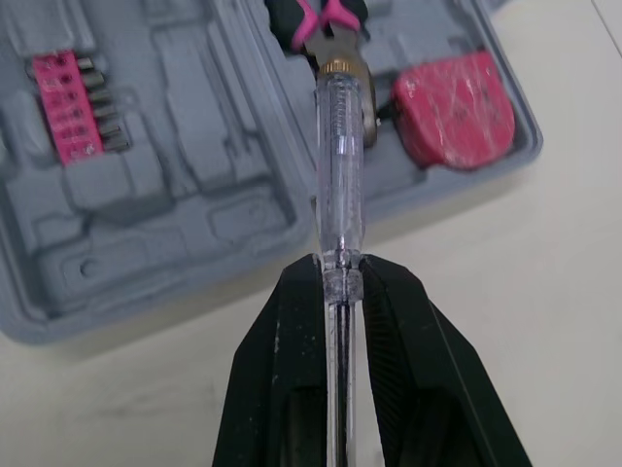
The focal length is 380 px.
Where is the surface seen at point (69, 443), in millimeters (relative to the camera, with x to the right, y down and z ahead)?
(-90, 76, 141)

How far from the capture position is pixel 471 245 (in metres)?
0.18

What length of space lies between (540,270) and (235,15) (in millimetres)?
189

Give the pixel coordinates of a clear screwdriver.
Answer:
(339,165)

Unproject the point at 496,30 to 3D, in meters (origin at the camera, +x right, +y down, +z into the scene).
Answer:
(0.103, -0.115, 0.209)

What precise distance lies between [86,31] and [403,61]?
141mm

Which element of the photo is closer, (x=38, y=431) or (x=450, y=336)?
(x=450, y=336)

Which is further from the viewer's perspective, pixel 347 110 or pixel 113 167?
pixel 113 167

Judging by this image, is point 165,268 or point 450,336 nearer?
point 450,336

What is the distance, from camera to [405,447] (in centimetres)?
6.3

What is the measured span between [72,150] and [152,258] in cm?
5.1

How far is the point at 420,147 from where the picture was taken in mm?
178

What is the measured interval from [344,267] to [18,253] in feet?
0.40

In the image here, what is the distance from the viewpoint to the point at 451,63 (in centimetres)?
18.4

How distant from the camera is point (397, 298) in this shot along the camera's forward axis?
0.07 meters

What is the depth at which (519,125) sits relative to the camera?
0.619ft

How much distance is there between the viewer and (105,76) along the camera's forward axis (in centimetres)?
15.6

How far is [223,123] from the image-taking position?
15.9 cm
